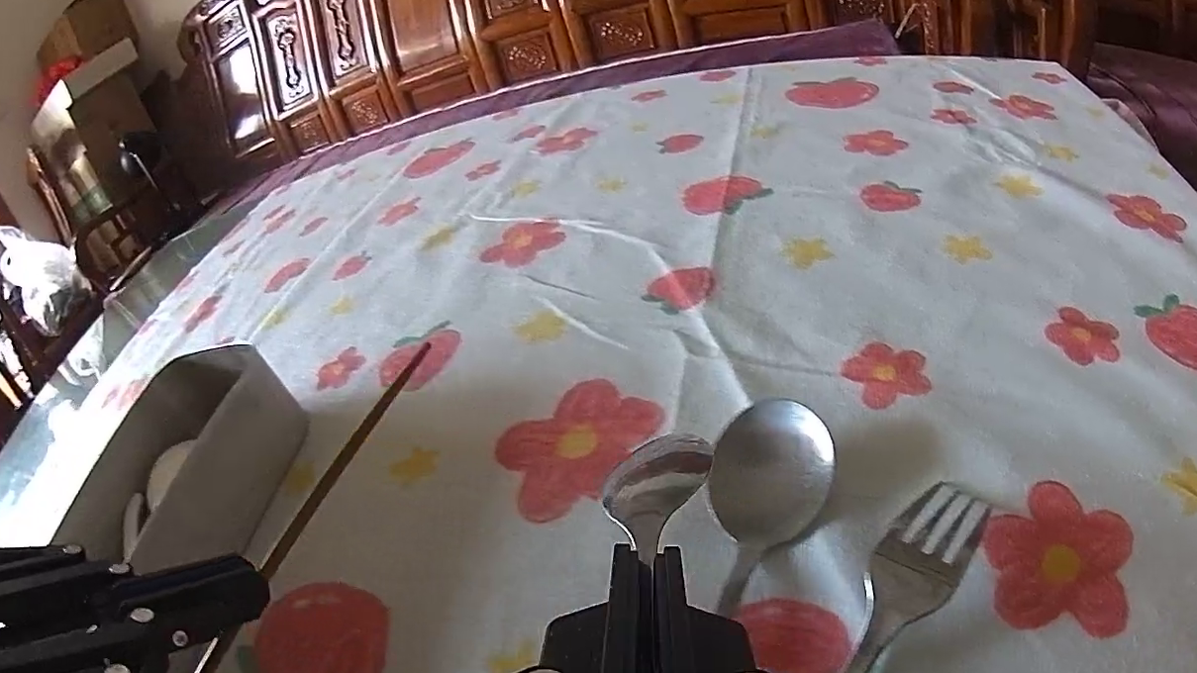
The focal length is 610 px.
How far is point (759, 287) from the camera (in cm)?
27.6
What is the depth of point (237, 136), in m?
1.427
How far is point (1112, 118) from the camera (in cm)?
33.2
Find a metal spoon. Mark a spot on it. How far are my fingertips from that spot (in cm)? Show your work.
Where the fingertips would meet: at (650, 584), depth ≈ 12.9 cm
Metal spoon: at (772, 474), depth ≈ 19.0 cm
Ahead = object depth - fingertip depth = 19.0 - 12.9 = 6.1 cm
Right of the fingertips ≈ 3.9 cm
Down from the fingertips ≈ -1.8 cm
Straight-line distance = √(ahead² + right² + down²) = √(6.1² + 3.9² + (-1.8)²) = 7.5 cm
